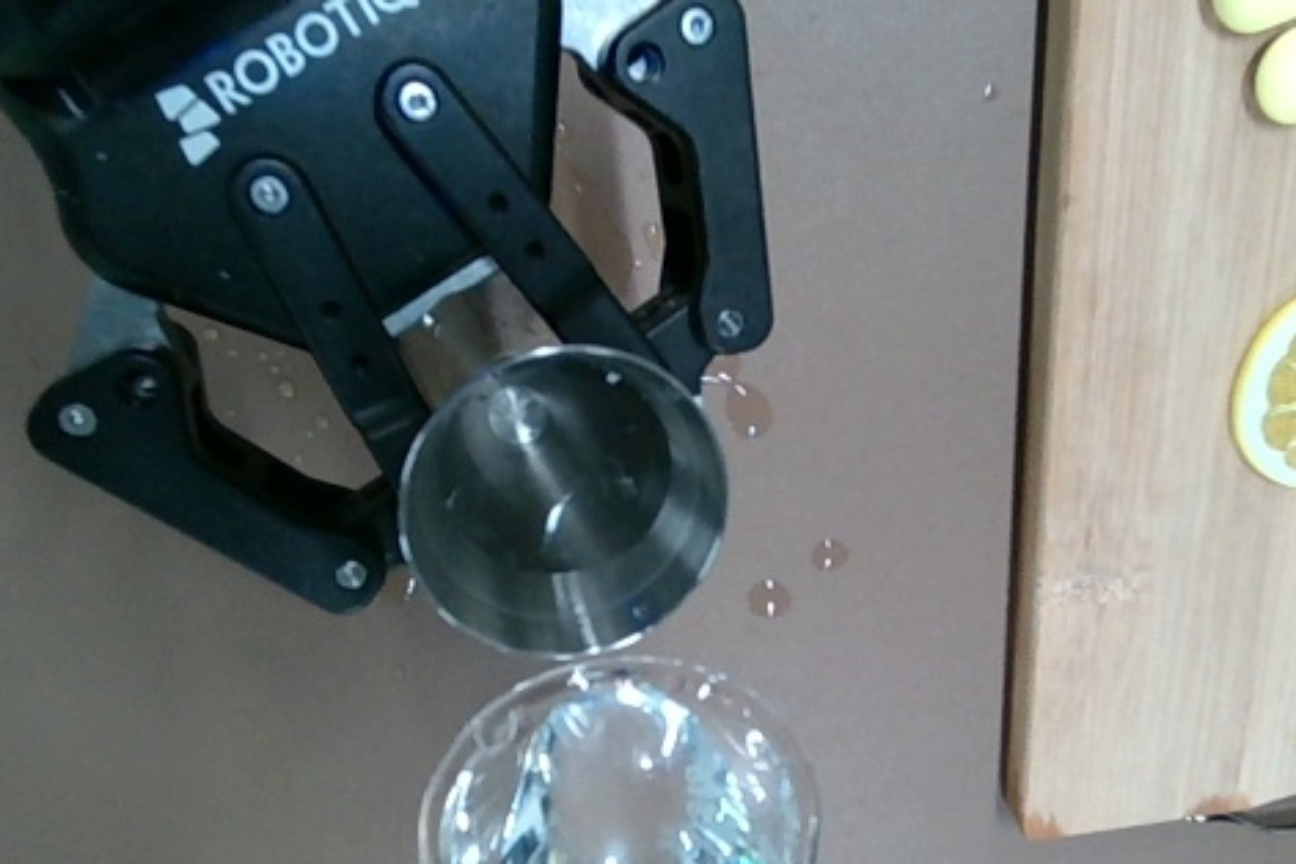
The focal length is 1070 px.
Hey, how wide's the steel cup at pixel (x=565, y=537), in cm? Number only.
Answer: 4.6
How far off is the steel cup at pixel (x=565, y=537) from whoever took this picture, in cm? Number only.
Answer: 15.4
